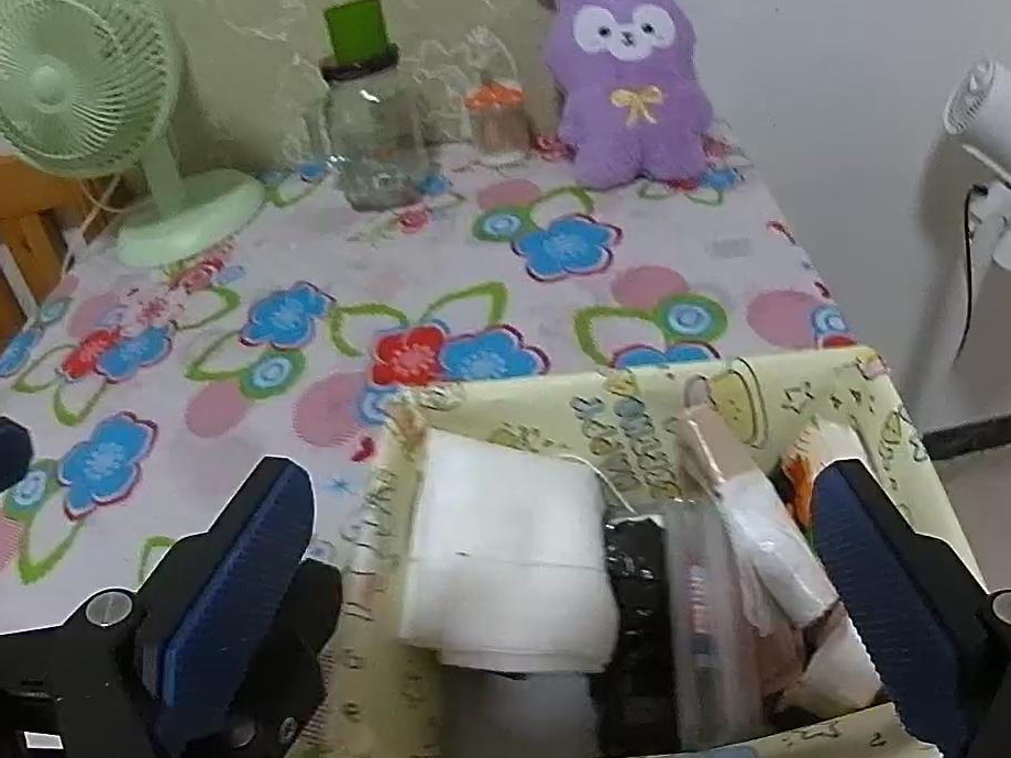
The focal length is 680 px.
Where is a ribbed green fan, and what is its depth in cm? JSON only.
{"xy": [73, 46], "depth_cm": 40.9}
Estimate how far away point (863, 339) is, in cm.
91.1
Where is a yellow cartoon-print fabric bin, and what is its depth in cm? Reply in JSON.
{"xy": [617, 419], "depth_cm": 26.3}
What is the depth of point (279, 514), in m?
0.095
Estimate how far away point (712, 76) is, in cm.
69.5
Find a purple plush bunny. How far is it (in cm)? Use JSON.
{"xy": [635, 116], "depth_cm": 56.6}
